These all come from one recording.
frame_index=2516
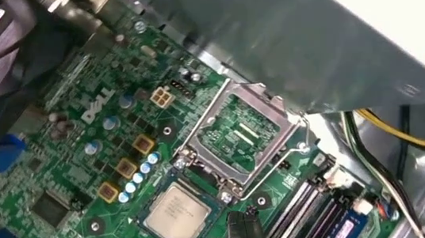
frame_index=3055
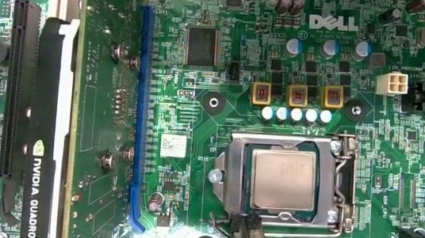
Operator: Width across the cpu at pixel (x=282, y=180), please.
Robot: 0.031 m
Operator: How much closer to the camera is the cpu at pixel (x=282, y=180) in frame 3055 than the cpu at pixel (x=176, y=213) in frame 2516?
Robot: 0.036 m
